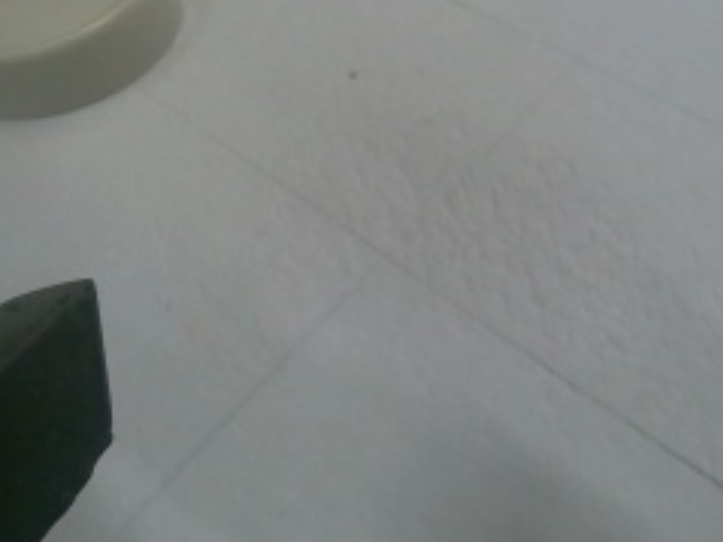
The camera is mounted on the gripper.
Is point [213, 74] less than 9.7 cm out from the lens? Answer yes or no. No.
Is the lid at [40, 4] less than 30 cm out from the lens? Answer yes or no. Yes.
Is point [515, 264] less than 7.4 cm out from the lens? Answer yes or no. No.
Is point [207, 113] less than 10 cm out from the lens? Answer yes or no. No.
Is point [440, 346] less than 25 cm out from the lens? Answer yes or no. Yes.
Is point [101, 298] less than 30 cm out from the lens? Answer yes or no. Yes.
